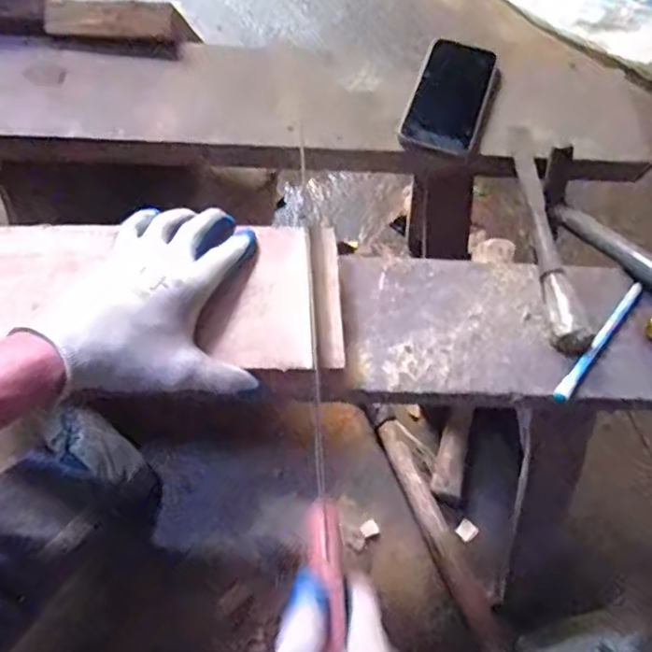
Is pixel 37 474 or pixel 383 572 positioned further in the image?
pixel 383 572

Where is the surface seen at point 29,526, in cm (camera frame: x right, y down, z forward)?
(-29.0, 19.6, 60.1)

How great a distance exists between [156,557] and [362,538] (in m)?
0.290

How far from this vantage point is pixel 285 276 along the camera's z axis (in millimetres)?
495

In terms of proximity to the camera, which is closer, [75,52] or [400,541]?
[75,52]

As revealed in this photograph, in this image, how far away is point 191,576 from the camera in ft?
2.772

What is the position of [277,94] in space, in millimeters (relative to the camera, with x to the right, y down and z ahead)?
(-50, -239, 635)

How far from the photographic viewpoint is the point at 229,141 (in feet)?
2.009

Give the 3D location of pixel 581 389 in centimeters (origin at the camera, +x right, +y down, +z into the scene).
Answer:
(20.6, 5.1, 49.5)

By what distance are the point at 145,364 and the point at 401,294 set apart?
23.0cm

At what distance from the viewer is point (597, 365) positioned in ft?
1.651

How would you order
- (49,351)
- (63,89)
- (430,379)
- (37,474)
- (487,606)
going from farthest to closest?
1. (487,606)
2. (37,474)
3. (63,89)
4. (430,379)
5. (49,351)

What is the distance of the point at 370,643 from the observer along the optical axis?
1.121 ft

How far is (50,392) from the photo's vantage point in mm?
374

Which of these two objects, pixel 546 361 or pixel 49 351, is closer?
pixel 49 351

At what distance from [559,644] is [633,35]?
1320 mm

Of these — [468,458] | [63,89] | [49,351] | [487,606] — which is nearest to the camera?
[49,351]

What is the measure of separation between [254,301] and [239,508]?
49.9 cm

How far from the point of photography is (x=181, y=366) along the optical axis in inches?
16.37

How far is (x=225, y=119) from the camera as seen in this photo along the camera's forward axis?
24.36 inches

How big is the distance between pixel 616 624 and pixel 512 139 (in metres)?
0.589

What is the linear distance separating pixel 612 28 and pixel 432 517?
1258mm

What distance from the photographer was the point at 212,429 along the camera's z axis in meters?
0.919
